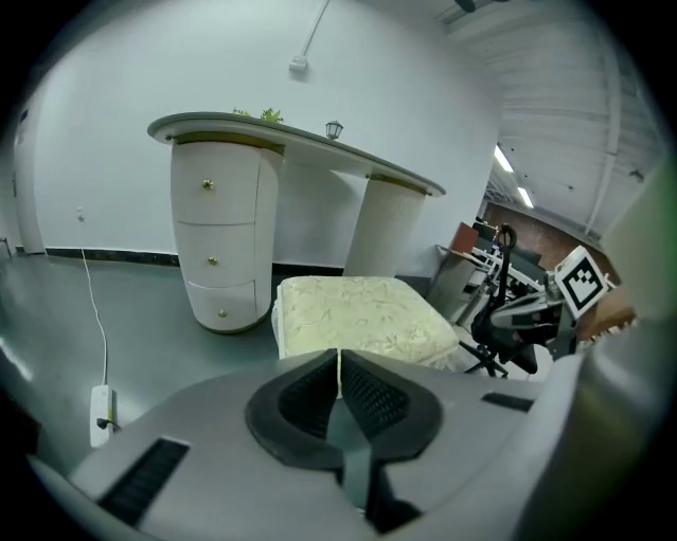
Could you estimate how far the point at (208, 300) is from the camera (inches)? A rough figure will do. The point at (208, 300) sits about 19 inches away.
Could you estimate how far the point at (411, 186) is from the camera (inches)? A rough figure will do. The point at (411, 186) sits about 23 inches away.
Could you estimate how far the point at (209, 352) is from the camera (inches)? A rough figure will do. The point at (209, 352) sits about 19 inches away.
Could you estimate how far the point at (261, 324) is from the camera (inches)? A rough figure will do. The point at (261, 324) sits about 27 inches away.
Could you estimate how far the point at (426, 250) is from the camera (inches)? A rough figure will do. The point at (426, 250) sits about 50 inches away.
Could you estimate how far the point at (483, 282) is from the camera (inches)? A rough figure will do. The point at (483, 282) sits about 45 inches away.
